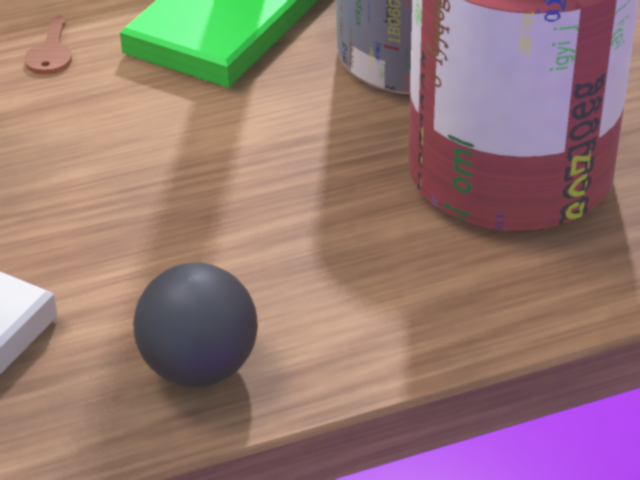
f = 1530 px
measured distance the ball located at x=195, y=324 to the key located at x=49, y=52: 22.6 centimeters
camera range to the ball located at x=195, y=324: 50.6 centimeters
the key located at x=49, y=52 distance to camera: 68.5 centimeters
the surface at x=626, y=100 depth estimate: 65.6 centimeters
